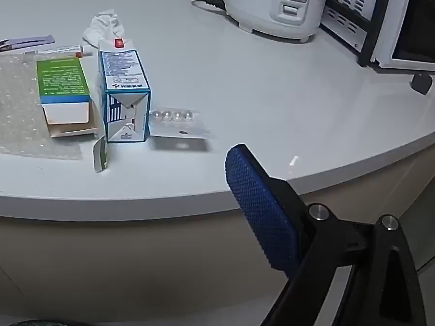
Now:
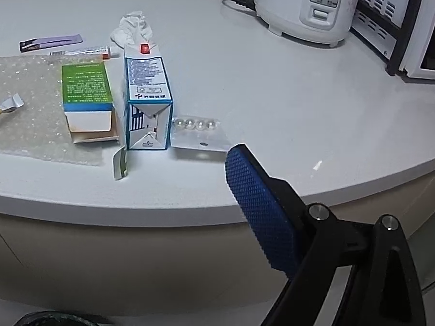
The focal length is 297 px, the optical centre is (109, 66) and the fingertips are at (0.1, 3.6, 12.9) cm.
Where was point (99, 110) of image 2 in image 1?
[76, 102]
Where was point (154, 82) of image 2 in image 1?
[130, 73]
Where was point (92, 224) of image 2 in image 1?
[75, 220]
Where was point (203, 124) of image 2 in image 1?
[180, 116]
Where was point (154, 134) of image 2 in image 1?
[132, 125]
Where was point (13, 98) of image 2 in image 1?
out of view
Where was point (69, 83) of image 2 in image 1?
[45, 77]
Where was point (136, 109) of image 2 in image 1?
[113, 100]
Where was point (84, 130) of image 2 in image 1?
[63, 122]
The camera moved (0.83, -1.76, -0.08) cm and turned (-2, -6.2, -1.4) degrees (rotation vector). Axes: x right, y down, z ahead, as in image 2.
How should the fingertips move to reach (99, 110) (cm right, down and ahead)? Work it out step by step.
In image 1: (76, 102)
Lens distortion: small
With the camera's turn undone = (76, 102) rotated by (2, 6.2, 1.4) degrees = (108, 91)
Shift in y = 91 - 110 = -19 px
Pixels from centre = 91 - 66 = 25 px
Depth = (focal length × move down - pixels from centre × move ahead) / shift = (297 × (-1.76) - 25 × (-0.08)) / (-19) = (-522.72 - (-2)) / (-19) = -520.72 / (-19) = 27.4 cm
Right of the camera = (x - centre x) × depth / focal length = (99 - 109) × 27.4 / 297 = -0.9 cm
Down from the camera = (y - centre y) × depth / focal length = (110 - 66) × 27.4 / 297 = 4.1 cm
Offset = (right, down, depth) - fingertips = (-0.9, 4.1, 27.4) - (0.1, 3.6, 12.9) = (-1.0, 0.5, 14.5) cm
Between the fingers? no
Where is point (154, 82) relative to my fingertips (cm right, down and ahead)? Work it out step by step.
In image 1: (130, 73)
Lens distortion: small
With the camera's turn undone = (130, 73) rotated by (2, 6.2, 1.4) degrees = (163, 64)
Shift in y = 64 - 82 = -18 px
Pixels from centre = 64 - 66 = -2 px
Depth = (focal length × move down - pixels from centre × move ahead) / shift = (297 × (-1.76) - (-2) × (-0.08)) / (-18) = (-522.72 - 0.16) / (-18) = -522.88 / (-18) = 29.0 cm
Right of the camera = (x - centre x) × depth / focal length = (154 - 109) × 29.0 / 297 = 4.4 cm
Down from the camera = (y - centre y) × depth / focal length = (82 - 66) × 29.0 / 297 = 1.6 cm
Offset = (right, down, depth) - fingertips = (4.4, 1.6, 29.0) - (0.1, 3.6, 12.9) = (4.3, -2.0, 16.1) cm
Between the fingers? no
